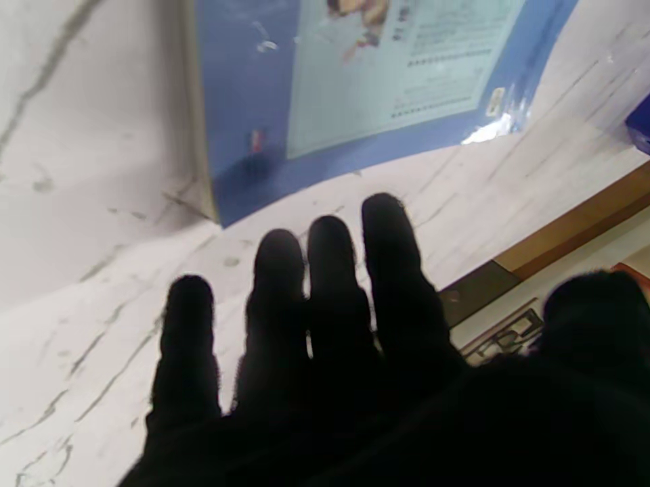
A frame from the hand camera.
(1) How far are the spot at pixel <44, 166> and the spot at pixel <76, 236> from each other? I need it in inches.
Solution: The straight-line distance between the spot at pixel <44, 166> and the spot at pixel <76, 236> is 1.2 inches.
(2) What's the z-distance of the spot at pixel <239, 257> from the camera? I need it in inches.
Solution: From the viewpoint of this photo, the spot at pixel <239, 257> is 7.7 inches away.
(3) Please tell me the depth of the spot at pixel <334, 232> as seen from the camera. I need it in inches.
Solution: The spot at pixel <334, 232> sits 4.6 inches from the camera.
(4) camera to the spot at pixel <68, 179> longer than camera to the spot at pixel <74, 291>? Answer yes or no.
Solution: No.
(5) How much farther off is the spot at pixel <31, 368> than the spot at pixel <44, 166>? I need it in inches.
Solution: From the viewpoint, the spot at pixel <31, 368> is farther than the spot at pixel <44, 166> by approximately 1.8 inches.
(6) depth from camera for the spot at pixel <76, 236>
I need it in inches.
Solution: In this image, the depth of the spot at pixel <76, 236> is roughly 5.1 inches.
